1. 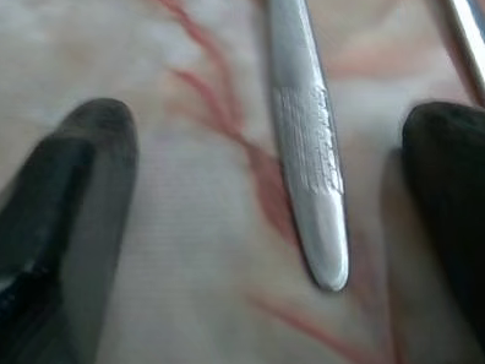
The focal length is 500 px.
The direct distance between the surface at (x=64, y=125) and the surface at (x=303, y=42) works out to 61mm.
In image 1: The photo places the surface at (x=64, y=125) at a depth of 80mm.
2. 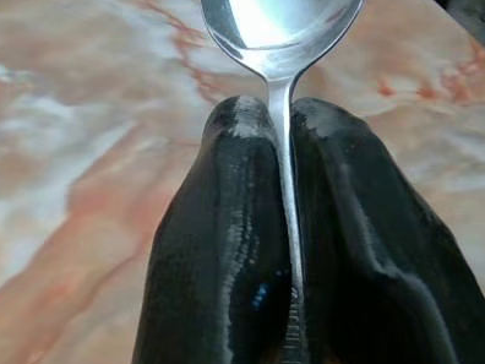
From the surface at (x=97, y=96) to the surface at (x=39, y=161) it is 58mm.
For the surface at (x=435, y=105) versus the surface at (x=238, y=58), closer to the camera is the surface at (x=238, y=58).
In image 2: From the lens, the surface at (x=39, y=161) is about 236mm away.
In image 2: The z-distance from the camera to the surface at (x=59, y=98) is 275mm.
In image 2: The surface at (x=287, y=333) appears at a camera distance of 70mm.
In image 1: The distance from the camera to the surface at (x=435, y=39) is 128mm.
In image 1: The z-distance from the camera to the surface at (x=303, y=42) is 115mm.
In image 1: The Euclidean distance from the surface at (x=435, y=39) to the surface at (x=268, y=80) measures 45mm.
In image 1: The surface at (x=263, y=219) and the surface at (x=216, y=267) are 14mm apart.
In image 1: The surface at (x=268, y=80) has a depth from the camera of 117mm.
